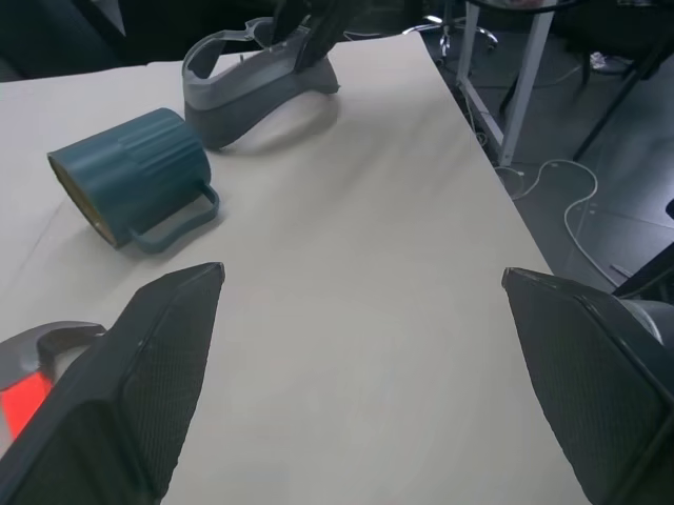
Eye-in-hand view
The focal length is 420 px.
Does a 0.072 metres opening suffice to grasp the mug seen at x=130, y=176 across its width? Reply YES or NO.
NO
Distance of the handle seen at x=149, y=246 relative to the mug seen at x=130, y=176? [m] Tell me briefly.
I'd say 0.056 metres.
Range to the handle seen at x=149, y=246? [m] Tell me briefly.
0.317 metres or so.
